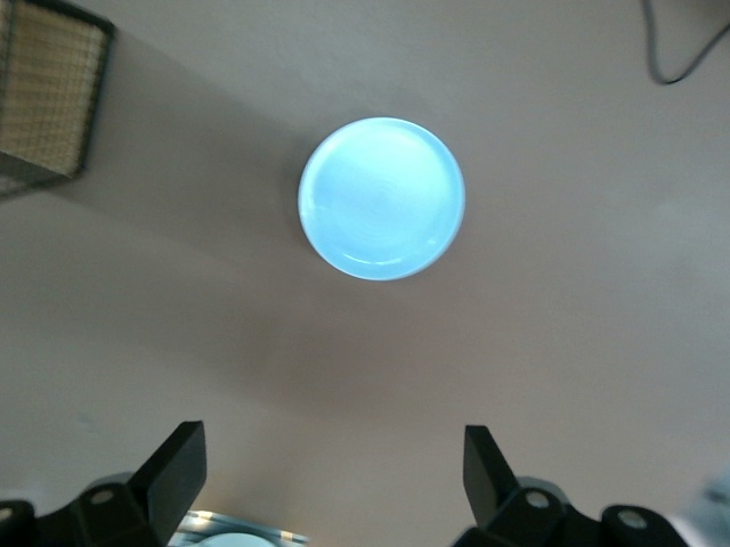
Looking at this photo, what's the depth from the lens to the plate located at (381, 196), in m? About 0.509 m from the camera.
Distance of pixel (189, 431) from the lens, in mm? Roughly 139 mm.
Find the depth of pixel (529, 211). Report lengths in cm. 53.4 cm.
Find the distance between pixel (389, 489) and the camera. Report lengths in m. 0.684 m, roughly.
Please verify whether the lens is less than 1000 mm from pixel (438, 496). Yes.
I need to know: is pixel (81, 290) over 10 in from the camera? Yes.
